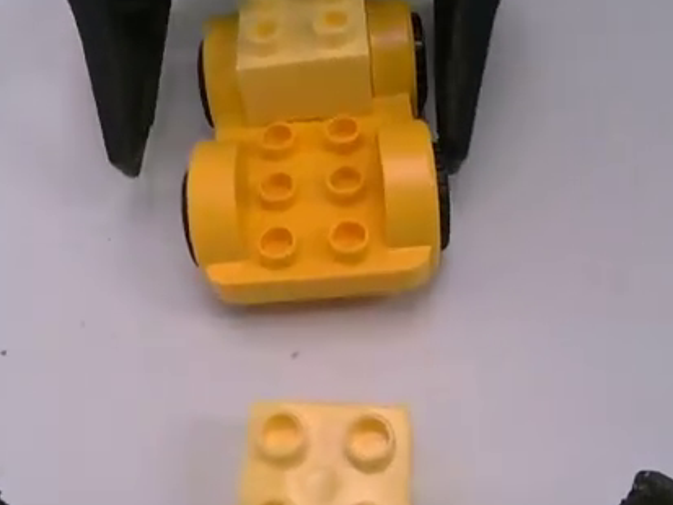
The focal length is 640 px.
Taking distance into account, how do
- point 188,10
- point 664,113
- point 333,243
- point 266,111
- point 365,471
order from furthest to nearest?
point 188,10 > point 664,113 > point 266,111 > point 333,243 > point 365,471

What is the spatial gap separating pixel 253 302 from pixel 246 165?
33mm

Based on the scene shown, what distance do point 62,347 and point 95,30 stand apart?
79mm

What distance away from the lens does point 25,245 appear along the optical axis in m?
0.178

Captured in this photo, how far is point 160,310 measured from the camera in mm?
162

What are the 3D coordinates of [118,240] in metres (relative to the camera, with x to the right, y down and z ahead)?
(-0.061, -0.003, 0.176)

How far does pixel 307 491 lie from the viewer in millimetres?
114

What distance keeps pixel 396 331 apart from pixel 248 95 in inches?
2.69

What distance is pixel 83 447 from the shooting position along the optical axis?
0.472ft

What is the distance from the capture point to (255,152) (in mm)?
160

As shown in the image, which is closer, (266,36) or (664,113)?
(266,36)

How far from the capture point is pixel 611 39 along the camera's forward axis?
0.200 metres

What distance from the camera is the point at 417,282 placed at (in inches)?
5.68

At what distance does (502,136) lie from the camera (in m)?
0.184

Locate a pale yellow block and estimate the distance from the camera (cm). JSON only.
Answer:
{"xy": [305, 49], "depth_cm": 15.2}

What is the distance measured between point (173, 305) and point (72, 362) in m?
0.029

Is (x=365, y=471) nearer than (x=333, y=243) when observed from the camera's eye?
Yes

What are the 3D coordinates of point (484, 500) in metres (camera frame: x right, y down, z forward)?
(0.030, 0.051, 0.130)
